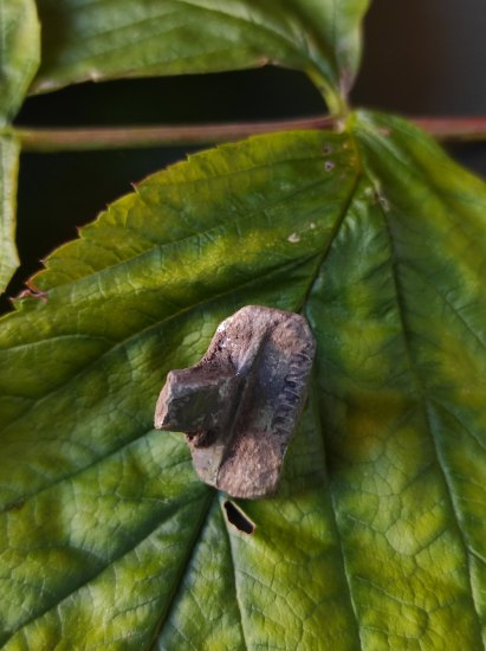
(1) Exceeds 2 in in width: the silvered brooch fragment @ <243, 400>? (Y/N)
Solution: N
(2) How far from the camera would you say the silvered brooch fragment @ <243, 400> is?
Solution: roughly 13.8 cm
